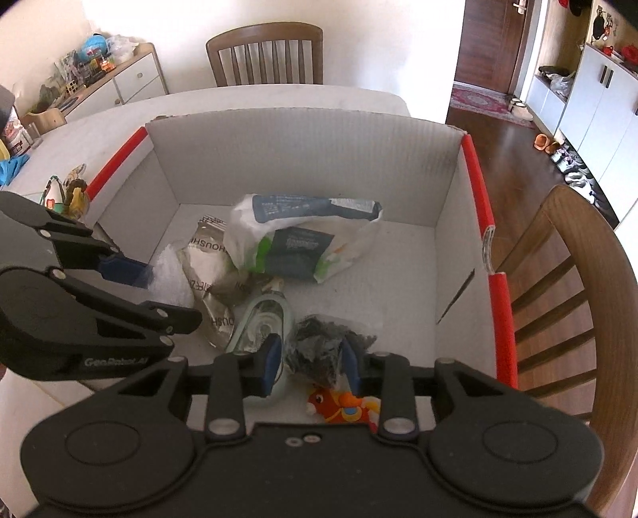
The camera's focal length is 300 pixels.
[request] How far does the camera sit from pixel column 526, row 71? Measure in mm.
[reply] 1681 mm
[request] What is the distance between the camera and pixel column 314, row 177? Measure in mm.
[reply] 248 mm
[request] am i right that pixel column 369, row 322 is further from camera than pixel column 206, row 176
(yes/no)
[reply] no
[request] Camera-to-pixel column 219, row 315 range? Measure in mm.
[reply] 205 mm
